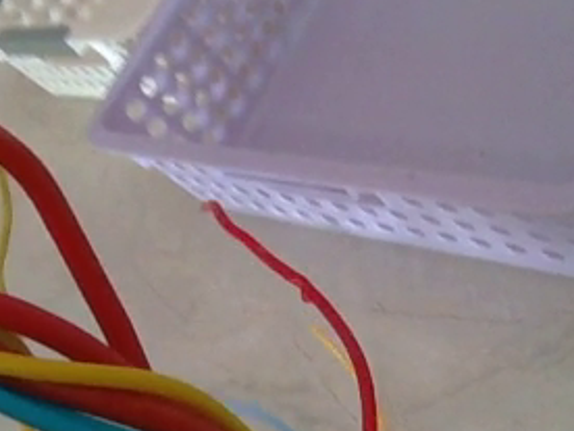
> How far into the scene is the spot at (50,271), counting from the camera in mm? No need to be exact.
Approximately 494 millimeters.
> From the camera's point of view, how much farther is the spot at (300,346) than the spot at (496,327) in mm? No need to be exact.
Approximately 48 millimeters.
> Looking at this photo, what's the depth of the spot at (100,15) in mm? No need to be exact.
Approximately 611 millimeters.
> The spot at (402,350) or the spot at (271,284): which one is nearer the camera?
The spot at (402,350).
> How much distance separates the camera from the spot at (570,153) in mm? No need to be exact.
Approximately 331 millimeters.
> How distant is the spot at (50,271) from the spot at (300,346) in mm? No need to be exact.
Approximately 200 millimeters.
